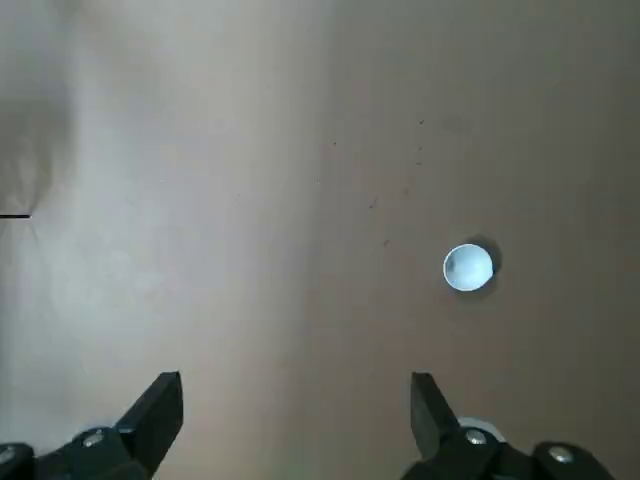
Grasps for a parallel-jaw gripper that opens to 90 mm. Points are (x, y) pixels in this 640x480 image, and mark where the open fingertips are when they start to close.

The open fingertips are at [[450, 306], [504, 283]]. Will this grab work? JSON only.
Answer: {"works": false, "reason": "misses"}

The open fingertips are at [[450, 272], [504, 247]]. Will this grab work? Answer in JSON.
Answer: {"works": false, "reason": "finger_hits_object"}

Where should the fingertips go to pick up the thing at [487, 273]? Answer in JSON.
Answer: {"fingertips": [[444, 288], [485, 241]]}

